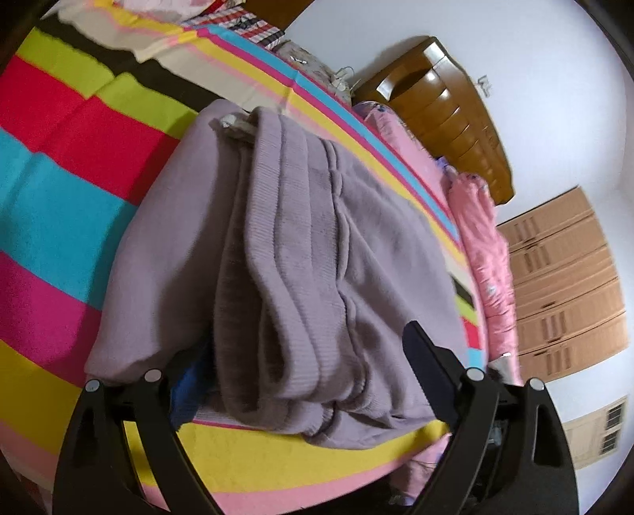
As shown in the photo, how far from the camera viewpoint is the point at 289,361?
0.08 m

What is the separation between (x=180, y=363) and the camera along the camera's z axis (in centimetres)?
7.3

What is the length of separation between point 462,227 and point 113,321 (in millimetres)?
1358

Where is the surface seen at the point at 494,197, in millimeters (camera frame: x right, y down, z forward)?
(1774, -627, 1889)

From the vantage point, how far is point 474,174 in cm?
130.8

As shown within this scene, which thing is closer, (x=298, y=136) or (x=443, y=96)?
(x=298, y=136)

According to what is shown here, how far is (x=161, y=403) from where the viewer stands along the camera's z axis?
5.5 cm

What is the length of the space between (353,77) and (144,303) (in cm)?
165.5

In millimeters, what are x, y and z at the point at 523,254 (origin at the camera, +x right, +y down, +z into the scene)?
(2509, -80, 2157)

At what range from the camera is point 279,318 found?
89 millimetres

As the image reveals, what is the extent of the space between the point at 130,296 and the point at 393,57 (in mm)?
1679

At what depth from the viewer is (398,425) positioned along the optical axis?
0.12 metres

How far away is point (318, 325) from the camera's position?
0.10 m

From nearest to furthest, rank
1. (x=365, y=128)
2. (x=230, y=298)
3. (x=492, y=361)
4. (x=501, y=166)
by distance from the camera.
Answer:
(x=230, y=298) < (x=365, y=128) < (x=492, y=361) < (x=501, y=166)

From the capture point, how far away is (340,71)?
1.02 metres

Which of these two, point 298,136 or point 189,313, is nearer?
point 189,313

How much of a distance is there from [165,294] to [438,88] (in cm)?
167.2

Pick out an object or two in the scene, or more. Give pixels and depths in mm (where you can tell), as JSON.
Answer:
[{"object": "blanket", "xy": [60, 206]}, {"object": "brown headboard", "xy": [448, 115], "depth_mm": 1228}, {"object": "pants", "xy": [277, 277], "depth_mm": 98}, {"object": "pink quilt", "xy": [487, 254], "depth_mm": 1043}, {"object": "pale wooden wardrobe", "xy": [567, 285]}]
